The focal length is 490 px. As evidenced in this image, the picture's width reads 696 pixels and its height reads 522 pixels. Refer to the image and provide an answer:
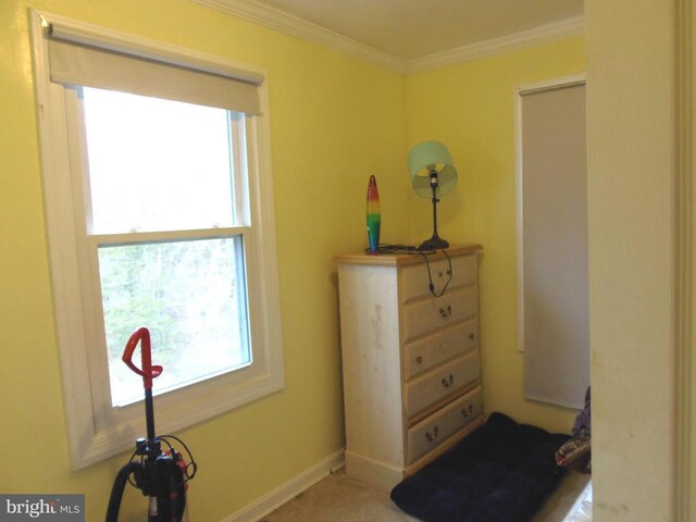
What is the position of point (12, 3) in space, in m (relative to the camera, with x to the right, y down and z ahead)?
(-1.01, -0.77, 1.48)

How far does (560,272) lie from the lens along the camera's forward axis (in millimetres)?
2654

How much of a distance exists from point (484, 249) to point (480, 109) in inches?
32.3

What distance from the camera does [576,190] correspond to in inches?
101

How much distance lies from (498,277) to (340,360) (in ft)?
3.43

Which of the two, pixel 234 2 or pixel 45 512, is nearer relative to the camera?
pixel 45 512

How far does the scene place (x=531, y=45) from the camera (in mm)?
2660

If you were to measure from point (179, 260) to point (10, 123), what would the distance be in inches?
29.2

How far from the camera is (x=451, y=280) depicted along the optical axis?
2660 millimetres

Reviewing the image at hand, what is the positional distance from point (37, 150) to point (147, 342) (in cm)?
70

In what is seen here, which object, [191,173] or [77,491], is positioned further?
[191,173]

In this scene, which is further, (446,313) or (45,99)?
(446,313)

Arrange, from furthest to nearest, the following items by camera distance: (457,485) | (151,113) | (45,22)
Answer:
(457,485)
(151,113)
(45,22)

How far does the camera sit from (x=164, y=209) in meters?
1.95

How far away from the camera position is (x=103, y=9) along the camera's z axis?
1693mm

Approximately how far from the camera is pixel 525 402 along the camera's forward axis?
286 centimetres

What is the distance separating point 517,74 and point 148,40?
192cm

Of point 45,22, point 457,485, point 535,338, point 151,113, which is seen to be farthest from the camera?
point 535,338

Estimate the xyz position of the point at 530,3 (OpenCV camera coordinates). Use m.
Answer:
(0.85, -1.20, 2.30)

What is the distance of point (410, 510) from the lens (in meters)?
2.17

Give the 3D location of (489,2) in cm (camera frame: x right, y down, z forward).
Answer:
(65, -119, 227)

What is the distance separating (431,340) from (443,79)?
159 cm

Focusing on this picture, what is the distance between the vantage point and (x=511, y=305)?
113 inches
